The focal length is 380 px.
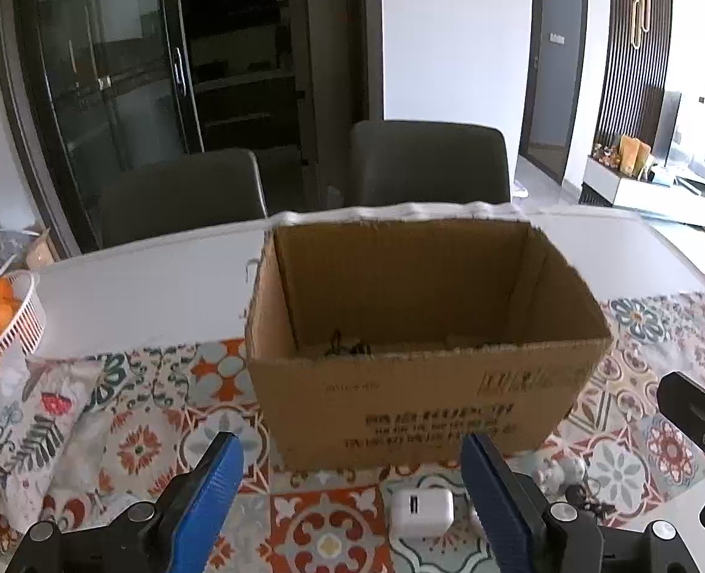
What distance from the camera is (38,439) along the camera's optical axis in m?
0.260

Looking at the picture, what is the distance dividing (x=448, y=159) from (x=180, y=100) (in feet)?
3.640

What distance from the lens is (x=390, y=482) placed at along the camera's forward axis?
0.928 ft

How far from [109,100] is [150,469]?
62.49 inches

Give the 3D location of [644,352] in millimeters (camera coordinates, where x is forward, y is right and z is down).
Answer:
(382, 386, 71)

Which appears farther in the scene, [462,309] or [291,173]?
[291,173]

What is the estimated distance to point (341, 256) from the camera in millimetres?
328

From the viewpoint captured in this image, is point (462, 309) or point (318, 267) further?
point (462, 309)

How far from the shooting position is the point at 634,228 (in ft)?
2.157

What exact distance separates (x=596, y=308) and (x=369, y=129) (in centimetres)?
68.8

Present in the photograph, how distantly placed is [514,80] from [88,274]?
62.44 inches

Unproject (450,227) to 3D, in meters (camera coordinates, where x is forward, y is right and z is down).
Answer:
(0.315, 0.084, -0.052)

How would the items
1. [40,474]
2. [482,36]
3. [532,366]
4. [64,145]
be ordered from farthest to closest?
[64,145], [482,36], [40,474], [532,366]

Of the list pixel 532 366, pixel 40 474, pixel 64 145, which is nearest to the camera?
pixel 532 366

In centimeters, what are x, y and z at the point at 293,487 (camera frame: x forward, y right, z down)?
(28.2, -5.0, 16.8)

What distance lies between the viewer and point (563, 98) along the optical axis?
2789mm

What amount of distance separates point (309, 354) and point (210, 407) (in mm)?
118

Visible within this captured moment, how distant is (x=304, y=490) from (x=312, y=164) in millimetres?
1596

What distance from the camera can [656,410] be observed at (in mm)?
312

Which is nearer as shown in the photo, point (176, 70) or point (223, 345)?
point (223, 345)

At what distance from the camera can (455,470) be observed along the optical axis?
0.946ft

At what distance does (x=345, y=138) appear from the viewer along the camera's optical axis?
1.600 m

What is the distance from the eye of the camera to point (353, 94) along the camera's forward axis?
4.784ft
